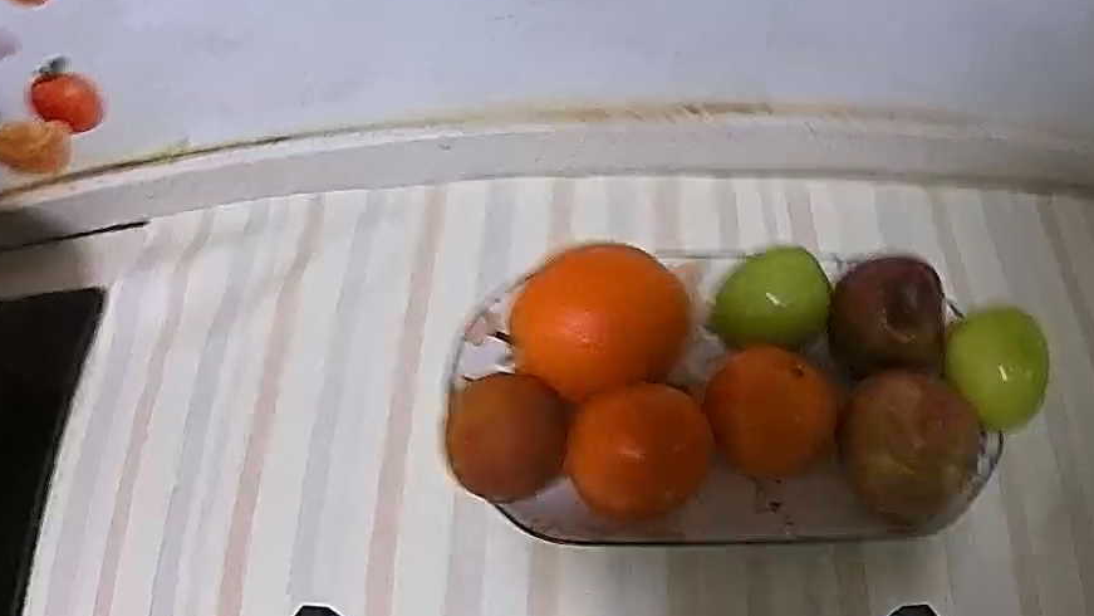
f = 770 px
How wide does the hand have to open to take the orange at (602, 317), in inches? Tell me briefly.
Probably around 3.3 in.
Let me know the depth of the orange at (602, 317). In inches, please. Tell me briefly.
Roughly 13.0 in.
